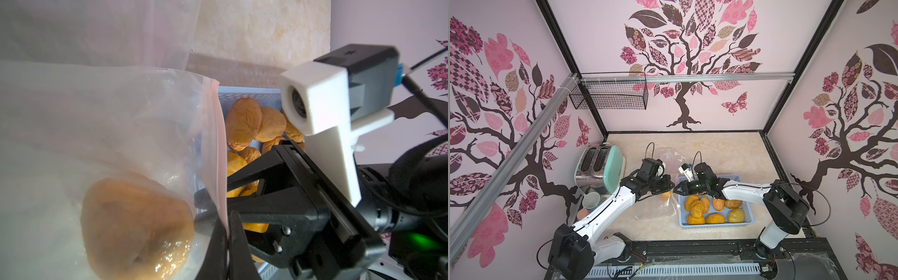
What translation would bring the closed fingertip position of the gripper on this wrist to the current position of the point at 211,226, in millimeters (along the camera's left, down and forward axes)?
(10, 10, 17)

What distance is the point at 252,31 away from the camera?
0.311m

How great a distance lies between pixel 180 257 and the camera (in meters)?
0.119

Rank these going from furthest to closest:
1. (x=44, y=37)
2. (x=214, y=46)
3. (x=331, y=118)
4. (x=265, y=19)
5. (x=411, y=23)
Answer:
1. (x=411, y=23)
2. (x=265, y=19)
3. (x=214, y=46)
4. (x=44, y=37)
5. (x=331, y=118)

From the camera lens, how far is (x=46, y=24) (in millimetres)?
140

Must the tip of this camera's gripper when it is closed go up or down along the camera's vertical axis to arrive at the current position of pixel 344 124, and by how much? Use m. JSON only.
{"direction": "up", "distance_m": 0.056}

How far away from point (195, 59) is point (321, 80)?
8.04 inches

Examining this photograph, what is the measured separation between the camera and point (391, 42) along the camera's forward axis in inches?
20.00

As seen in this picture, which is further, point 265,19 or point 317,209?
point 265,19

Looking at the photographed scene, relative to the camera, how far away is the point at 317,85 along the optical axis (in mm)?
74

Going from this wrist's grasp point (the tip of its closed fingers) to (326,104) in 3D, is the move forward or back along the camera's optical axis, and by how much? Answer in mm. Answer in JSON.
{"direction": "back", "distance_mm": 17}

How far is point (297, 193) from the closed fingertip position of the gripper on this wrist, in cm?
5.4

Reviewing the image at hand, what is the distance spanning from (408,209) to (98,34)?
0.315 m

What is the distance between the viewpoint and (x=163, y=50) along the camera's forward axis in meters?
0.206

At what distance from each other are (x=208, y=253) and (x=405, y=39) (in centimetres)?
77.7

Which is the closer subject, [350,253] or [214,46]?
[350,253]

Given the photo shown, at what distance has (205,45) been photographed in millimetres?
247

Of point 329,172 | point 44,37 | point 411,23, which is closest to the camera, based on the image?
point 329,172

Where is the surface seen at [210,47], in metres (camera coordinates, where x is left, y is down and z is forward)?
(0.024, -0.132, 0.253)

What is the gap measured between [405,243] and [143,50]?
332 mm

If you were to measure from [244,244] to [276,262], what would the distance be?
0.268ft

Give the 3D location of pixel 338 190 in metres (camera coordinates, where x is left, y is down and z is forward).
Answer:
(-0.078, 0.037, 0.109)

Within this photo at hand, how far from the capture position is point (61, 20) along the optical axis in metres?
0.146

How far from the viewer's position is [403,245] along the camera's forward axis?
0.479 ft

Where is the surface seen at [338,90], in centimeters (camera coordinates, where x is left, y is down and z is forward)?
(-5.4, -1.9, 7.4)

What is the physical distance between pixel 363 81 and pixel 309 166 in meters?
0.075
